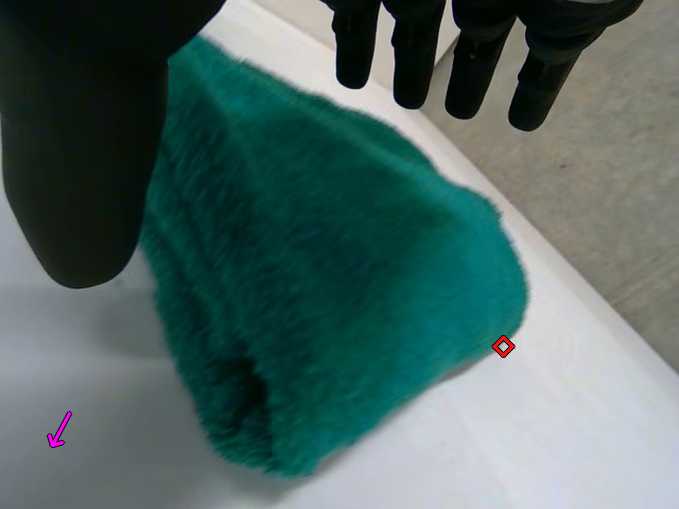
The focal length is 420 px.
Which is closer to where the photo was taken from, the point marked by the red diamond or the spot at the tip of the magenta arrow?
The spot at the tip of the magenta arrow.

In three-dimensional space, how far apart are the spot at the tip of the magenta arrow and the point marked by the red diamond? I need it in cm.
24.0 centimeters.

